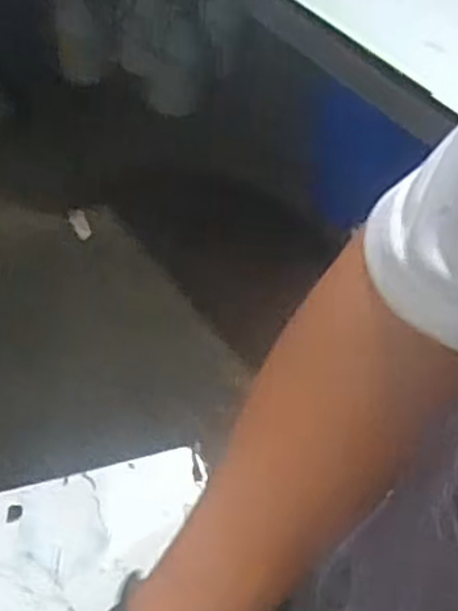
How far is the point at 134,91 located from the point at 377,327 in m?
1.615

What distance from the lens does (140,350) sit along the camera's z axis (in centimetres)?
162.9

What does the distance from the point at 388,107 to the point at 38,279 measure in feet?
2.973

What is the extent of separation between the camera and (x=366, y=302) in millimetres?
314

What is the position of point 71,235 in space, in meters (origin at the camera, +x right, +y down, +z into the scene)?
(-0.335, -0.150, 1.583)

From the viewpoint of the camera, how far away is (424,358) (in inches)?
12.35

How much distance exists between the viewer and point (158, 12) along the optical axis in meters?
1.564

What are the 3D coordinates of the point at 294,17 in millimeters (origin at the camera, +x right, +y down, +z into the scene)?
(76, -341, 900)

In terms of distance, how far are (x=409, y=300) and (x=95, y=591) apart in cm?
30.3

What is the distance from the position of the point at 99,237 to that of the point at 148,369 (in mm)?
301

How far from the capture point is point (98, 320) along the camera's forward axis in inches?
63.15

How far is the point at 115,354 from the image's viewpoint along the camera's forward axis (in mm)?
1618

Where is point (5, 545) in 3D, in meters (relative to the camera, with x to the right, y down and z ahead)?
(-0.149, 0.159, 0.503)

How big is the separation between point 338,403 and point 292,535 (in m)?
0.055

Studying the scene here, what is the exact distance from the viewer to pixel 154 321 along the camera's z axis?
1642 millimetres

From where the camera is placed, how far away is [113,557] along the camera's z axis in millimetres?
504

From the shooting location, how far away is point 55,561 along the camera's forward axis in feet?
1.643
